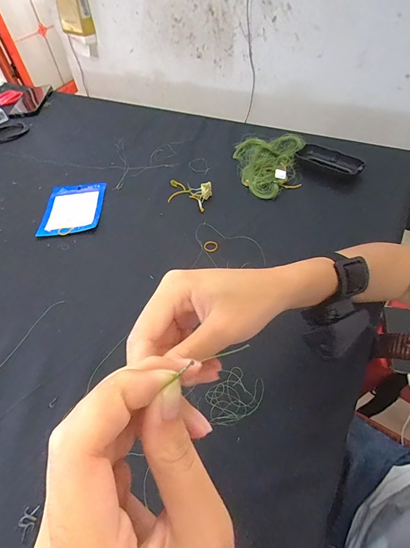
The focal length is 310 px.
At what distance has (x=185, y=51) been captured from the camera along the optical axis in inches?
49.73

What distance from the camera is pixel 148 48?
4.433 feet

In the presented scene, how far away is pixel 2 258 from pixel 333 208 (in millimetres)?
523

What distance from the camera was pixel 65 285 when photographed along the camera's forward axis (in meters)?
0.425

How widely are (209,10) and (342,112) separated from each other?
0.600 m

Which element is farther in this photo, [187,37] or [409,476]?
[187,37]

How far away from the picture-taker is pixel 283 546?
1.349ft

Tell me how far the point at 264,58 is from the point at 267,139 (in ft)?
2.321

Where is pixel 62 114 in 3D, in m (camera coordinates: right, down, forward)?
(-0.354, -0.395, 0.764)

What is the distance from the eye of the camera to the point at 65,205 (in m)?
0.531

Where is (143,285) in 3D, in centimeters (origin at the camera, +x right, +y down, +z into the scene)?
(-8.4, 1.6, 41.8)

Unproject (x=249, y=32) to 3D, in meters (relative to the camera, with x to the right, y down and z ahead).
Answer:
(0.156, -0.836, 1.069)

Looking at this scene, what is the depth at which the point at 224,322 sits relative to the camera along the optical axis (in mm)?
182

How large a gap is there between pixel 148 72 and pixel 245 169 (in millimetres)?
1203

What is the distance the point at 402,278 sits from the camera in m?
0.318

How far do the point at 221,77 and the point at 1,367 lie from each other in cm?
130.6

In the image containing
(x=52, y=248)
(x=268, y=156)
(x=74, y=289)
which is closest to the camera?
(x=74, y=289)

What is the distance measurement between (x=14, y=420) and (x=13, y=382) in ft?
0.140

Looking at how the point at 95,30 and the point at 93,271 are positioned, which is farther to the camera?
the point at 95,30

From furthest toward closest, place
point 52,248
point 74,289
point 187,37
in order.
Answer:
point 187,37 > point 52,248 > point 74,289

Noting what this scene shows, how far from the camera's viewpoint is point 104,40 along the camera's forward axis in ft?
4.655

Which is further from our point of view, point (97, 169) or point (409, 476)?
point (97, 169)

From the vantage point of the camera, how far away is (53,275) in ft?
1.434
